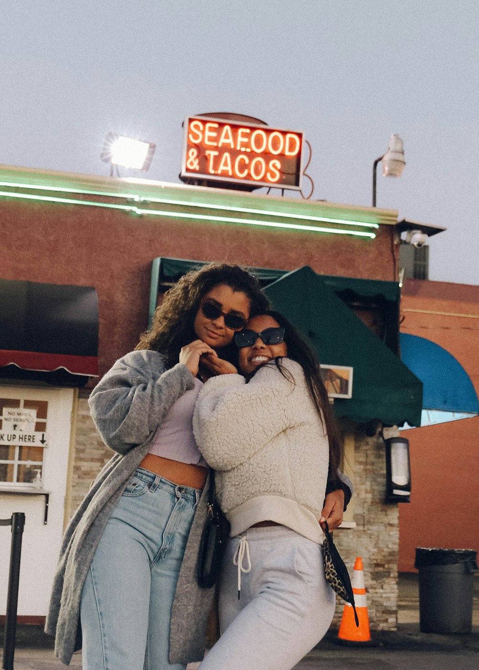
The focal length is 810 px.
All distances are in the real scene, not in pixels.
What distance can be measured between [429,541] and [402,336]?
30.8ft

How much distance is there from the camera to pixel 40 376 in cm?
842

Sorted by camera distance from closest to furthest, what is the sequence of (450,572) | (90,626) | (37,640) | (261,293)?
(90,626)
(261,293)
(37,640)
(450,572)

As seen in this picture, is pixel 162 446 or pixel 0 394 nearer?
pixel 162 446

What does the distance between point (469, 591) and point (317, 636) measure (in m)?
7.73

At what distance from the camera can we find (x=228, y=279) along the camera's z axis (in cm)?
318

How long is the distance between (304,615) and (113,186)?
787 centimetres

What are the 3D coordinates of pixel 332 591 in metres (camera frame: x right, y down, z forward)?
(0.30, 0.83, 2.63)

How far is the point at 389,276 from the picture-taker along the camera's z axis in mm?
10414

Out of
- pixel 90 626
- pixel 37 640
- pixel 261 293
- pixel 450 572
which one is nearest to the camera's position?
pixel 90 626

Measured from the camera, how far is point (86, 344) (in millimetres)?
8664

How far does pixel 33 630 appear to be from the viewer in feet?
28.5

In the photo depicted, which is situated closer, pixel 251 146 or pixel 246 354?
pixel 246 354

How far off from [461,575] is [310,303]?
3895 mm

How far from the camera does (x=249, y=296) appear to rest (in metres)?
3.16

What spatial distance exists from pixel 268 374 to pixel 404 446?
742 centimetres

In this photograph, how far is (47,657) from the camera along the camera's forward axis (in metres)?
7.37

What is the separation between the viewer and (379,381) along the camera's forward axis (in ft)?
28.2

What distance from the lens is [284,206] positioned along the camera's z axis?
10.1 m

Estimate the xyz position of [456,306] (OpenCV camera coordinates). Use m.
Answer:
(5.56, -0.73, 20.84)

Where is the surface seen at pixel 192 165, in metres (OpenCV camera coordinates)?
(-0.61, -2.23, 10.67)

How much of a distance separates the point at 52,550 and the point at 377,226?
5.57 metres

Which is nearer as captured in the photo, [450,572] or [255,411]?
[255,411]
